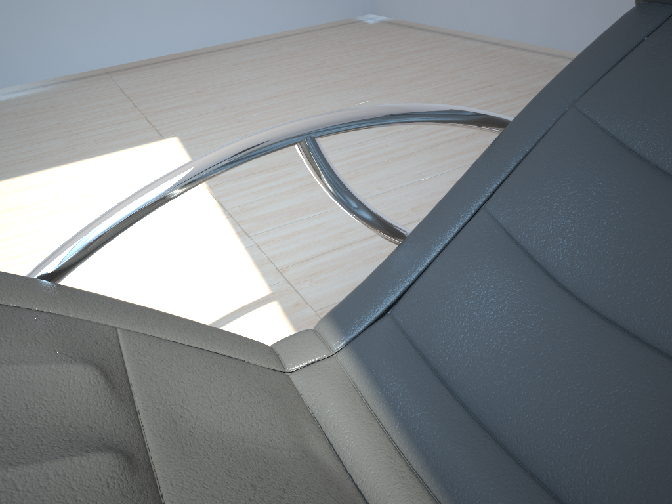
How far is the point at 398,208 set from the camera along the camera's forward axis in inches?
78.5

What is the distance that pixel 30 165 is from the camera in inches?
109

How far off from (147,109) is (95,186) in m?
1.10

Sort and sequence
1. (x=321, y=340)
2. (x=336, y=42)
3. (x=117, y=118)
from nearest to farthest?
(x=321, y=340)
(x=117, y=118)
(x=336, y=42)

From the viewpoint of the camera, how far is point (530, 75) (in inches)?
126

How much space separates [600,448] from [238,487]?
369 mm

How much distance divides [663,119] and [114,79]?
13.5 feet

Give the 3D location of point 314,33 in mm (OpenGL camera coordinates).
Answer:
(-179, 1841, -4896)

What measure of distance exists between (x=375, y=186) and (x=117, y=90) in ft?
8.20

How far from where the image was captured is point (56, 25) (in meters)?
4.11

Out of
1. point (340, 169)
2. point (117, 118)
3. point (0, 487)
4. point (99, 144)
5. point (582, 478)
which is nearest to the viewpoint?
point (0, 487)

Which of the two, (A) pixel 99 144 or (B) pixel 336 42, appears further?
(B) pixel 336 42

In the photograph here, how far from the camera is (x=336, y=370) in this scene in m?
0.81

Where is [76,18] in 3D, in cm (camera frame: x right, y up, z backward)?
(-185, 167, -415)

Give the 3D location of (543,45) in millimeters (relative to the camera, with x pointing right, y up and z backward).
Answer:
(1262, 1254, -3535)

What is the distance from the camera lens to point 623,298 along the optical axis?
68cm

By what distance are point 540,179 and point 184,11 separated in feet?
14.1

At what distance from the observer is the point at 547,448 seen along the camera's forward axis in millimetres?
634

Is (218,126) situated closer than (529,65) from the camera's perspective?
Yes

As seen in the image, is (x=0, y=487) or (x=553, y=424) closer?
(x=0, y=487)

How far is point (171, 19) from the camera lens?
4.44 m

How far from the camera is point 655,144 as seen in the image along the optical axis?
76 cm

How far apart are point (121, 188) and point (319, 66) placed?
1.91 metres
